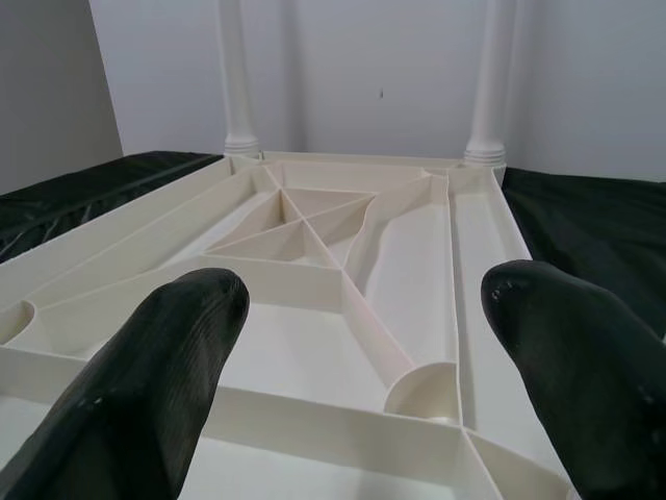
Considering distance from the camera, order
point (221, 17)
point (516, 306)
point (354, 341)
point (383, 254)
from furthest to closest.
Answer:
1. point (221, 17)
2. point (383, 254)
3. point (354, 341)
4. point (516, 306)

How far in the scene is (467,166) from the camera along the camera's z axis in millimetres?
506

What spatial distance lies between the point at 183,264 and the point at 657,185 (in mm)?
549

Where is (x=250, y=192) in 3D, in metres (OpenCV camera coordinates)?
(-0.097, -0.063, 0.505)

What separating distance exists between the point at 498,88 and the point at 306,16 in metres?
0.28

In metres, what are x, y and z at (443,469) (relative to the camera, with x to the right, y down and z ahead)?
(0.040, 0.080, 0.150)

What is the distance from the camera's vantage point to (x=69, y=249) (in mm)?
281

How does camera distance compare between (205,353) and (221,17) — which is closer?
(205,353)

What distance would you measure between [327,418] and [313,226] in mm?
210

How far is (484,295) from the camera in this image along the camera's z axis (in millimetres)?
101

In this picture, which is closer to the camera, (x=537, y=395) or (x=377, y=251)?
(x=537, y=395)

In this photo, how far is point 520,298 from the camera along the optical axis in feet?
0.28

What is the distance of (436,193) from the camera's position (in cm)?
46.9

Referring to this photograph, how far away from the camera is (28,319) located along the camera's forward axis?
0.764 ft

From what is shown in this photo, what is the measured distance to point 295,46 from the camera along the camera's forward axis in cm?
58.9

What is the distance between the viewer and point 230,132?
0.54m

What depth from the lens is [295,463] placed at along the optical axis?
166 mm

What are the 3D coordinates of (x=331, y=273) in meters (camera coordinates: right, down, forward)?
(0.000, 0.017, 0.256)

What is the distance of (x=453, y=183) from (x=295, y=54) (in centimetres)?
29.5

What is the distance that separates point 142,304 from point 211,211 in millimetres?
362

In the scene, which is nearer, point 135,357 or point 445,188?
point 135,357

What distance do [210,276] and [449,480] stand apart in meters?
0.12

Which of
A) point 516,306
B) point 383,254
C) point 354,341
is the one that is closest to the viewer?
point 516,306
